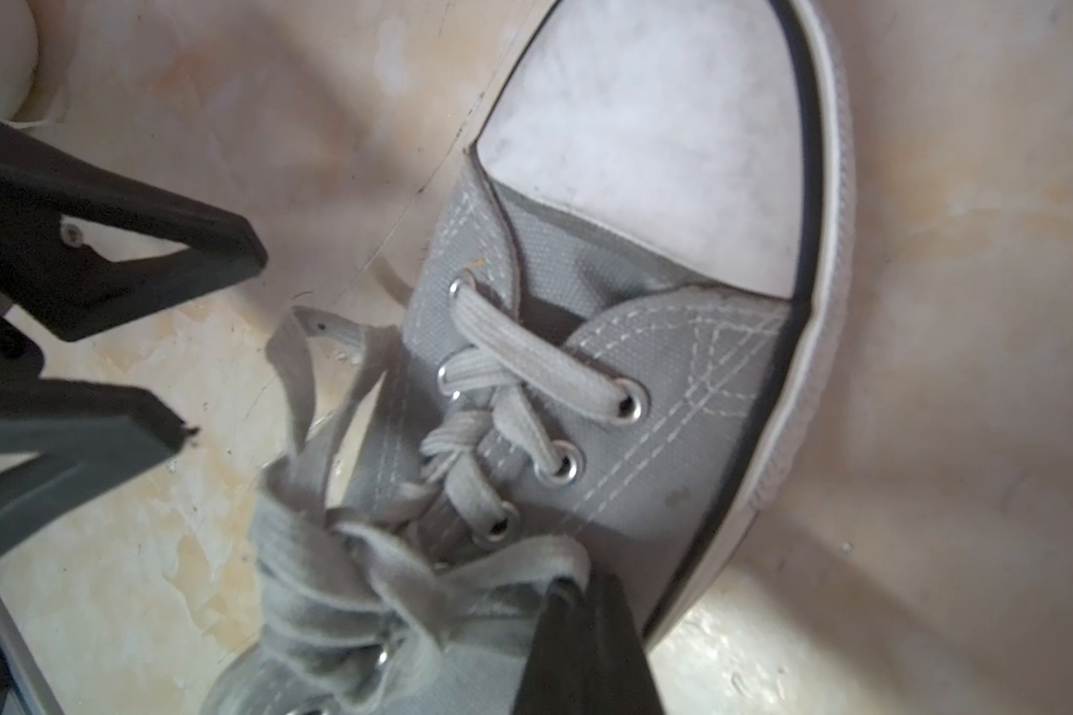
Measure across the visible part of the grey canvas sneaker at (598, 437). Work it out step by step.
Physical size ~ 8.3 cm
Edges: (417, 283), (732, 550)
Size in pixels = sqrt((732 - 417)**2 + (550 - 283)**2) = 413 px
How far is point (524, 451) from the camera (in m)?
0.093
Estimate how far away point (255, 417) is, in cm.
19.2
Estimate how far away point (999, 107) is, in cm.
9.9
